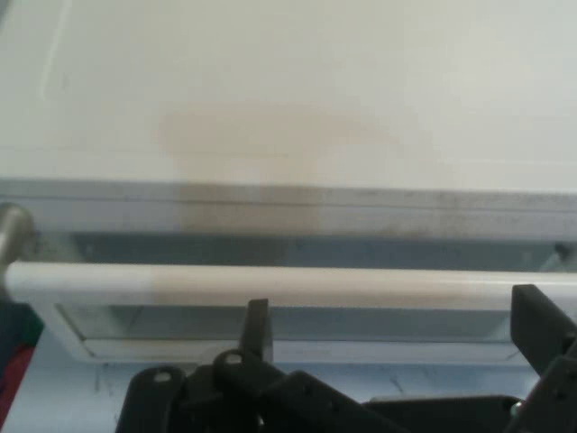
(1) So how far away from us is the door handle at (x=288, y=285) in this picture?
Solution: 0.295 metres
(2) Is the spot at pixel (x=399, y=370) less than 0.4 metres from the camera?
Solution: nope
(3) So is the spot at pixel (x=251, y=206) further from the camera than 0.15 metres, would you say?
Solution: yep
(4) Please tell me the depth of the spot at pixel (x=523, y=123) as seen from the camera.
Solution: 0.345 metres
